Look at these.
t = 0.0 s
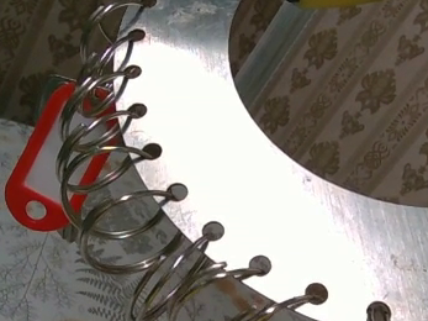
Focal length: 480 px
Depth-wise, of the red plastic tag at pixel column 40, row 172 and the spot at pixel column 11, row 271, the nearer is the red plastic tag at pixel column 40, row 172.
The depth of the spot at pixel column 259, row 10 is 84.2cm.
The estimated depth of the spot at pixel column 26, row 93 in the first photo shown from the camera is 73.8cm.
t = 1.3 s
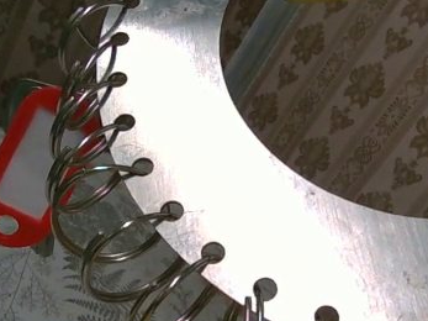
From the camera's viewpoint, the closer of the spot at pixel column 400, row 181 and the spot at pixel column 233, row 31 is the spot at pixel column 400, row 181.
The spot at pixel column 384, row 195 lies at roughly 66.3cm from the camera.
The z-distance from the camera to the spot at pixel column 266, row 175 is 9.2cm.
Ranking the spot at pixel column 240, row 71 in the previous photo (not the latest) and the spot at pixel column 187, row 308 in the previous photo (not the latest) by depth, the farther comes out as the spot at pixel column 240, row 71 in the previous photo (not the latest).
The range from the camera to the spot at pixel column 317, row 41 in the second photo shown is 80.8cm.
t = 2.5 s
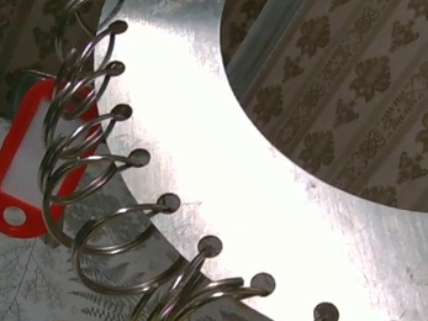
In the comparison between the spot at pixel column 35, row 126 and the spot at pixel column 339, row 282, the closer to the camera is the spot at pixel column 339, row 282.
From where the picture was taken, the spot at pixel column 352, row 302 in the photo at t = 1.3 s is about 7.9cm away.
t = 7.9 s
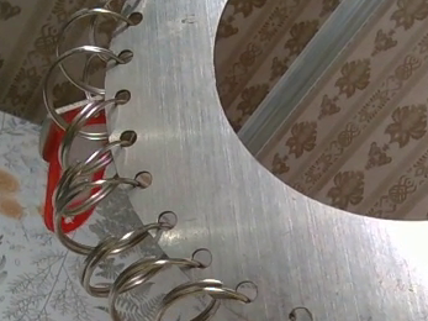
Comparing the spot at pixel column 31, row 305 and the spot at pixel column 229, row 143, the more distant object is the spot at pixel column 31, row 305.
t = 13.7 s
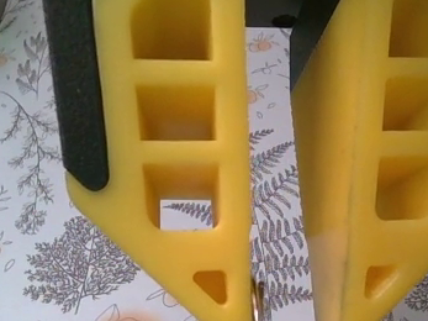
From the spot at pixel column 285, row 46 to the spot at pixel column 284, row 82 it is 4.1cm.
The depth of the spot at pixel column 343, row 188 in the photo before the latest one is 76.4cm.
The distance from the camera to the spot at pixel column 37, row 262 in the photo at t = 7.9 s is 44.6cm.
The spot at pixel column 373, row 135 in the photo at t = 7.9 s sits 75.6cm from the camera.
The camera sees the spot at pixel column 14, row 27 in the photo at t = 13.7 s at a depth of 41.6cm.
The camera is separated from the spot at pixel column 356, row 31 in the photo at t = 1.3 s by 75.8cm.
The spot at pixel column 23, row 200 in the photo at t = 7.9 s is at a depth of 50.9cm.
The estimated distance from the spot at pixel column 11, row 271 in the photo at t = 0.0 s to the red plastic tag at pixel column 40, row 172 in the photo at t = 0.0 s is 32.4cm.
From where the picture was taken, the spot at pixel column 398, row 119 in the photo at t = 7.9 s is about 73.3cm away.
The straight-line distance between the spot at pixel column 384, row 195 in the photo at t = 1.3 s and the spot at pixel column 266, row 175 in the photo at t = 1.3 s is 61.8cm.
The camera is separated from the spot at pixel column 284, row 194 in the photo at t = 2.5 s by 8.6cm.
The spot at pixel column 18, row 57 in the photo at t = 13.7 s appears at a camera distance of 39.1cm.
